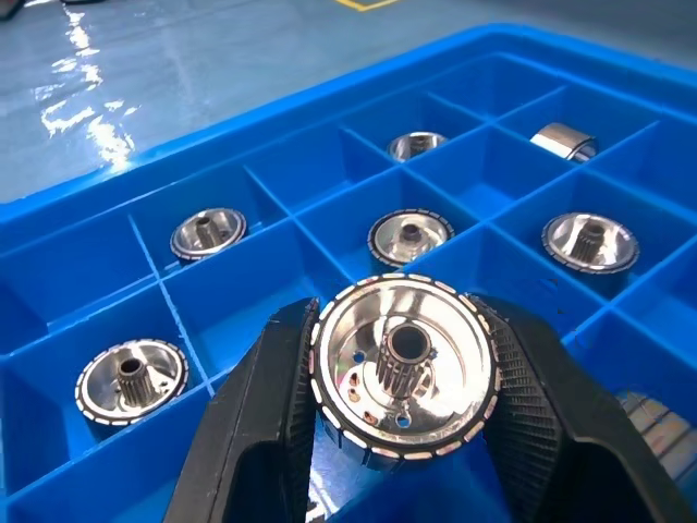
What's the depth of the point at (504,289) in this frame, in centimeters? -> 16.5 centimeters
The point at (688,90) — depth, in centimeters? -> 17.4 centimeters
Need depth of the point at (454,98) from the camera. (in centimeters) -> 23.7 centimeters
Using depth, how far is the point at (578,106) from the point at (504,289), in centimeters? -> 11.2 centimeters
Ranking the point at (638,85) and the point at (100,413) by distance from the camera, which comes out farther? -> the point at (638,85)
